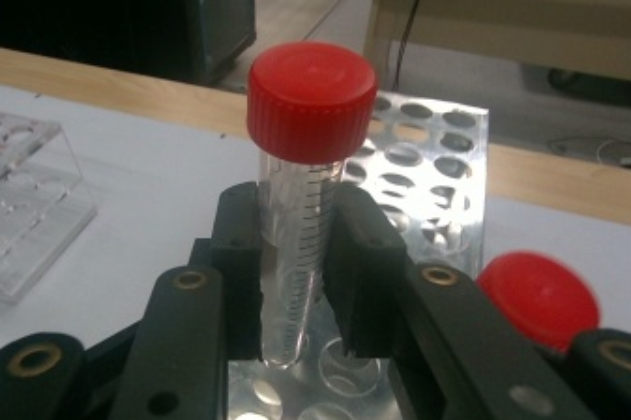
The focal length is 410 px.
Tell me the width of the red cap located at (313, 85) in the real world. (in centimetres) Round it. Probably around 2 centimetres.
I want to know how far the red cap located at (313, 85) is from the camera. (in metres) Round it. 0.06 metres.
